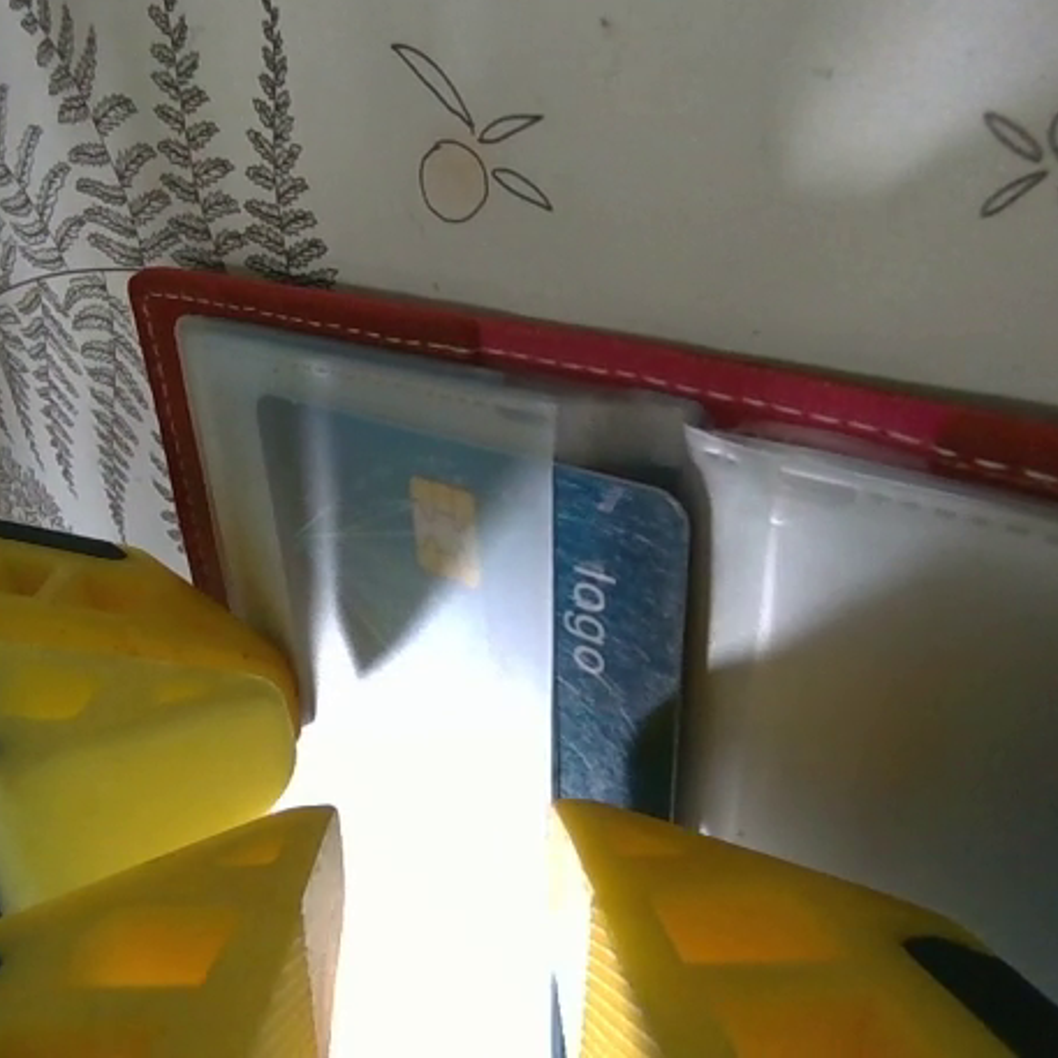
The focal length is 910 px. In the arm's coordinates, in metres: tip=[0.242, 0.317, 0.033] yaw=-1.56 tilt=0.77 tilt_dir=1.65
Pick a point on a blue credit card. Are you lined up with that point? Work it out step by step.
Blue credit card: at (616, 642)
Going straight down, the gripper lands at: (550, 756)
Gap right in the picture: about 0.007 m
Gap up in the picture: about 0.020 m
Picture right, in the arm's axes = (cos(yaw), sin(yaw)) = (cos(-1.56), sin(-1.56)) = (0.011, -1.000)
Picture up, in the arm's axes = (-sin(yaw), cos(yaw)) = (1.000, 0.011)
Move = gap right * picture right + gap up * picture up = 0.007 * (0.011, -1.000) + 0.020 * (1.000, 0.011) = (0.020, -0.007) m
Goal = tip + move = (0.242, 0.317) + (0.020, -0.007) = (0.262, 0.310) m
Distance to move = sqrt(0.020^2 + (-0.007)^2) = 0.021 m
Lined up (within 0.02 m)? 0.021 >= 0.02, so no
